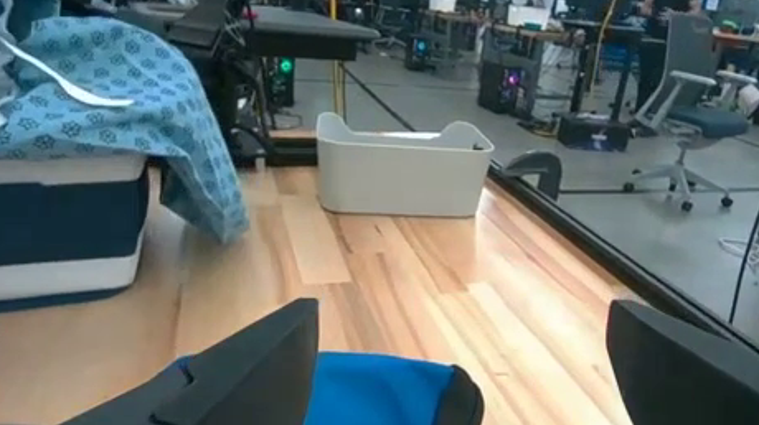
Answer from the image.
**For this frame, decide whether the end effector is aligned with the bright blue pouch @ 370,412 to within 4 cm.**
No

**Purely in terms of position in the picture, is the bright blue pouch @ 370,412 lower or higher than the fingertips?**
In the picture, the bright blue pouch @ 370,412 appears lower than the fingertips.

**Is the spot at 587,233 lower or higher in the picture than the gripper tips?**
The spot at 587,233 is higher in the picture.

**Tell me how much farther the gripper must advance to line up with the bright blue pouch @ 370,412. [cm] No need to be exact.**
About 9 cm along the axis.

